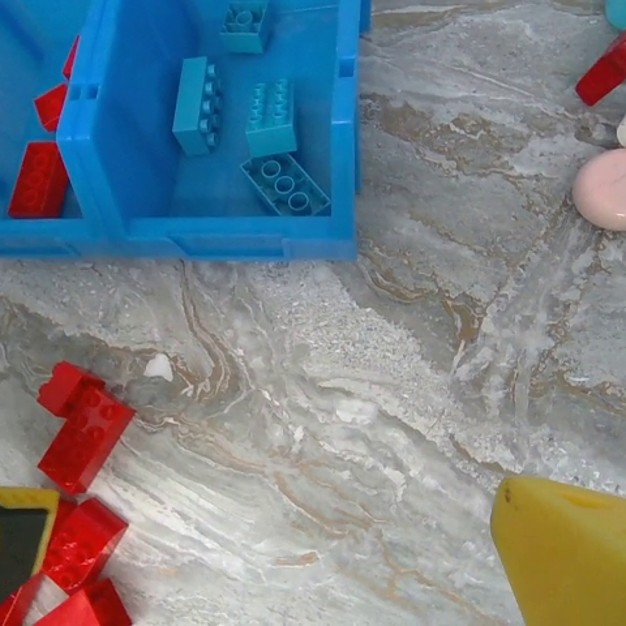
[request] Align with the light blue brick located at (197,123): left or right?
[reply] left
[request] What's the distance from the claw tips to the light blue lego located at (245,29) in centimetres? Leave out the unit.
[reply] 38.8
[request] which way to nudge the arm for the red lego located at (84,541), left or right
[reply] left
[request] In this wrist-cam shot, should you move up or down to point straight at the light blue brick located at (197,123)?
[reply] up
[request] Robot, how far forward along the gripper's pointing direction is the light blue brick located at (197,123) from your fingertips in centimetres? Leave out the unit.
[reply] 31.2
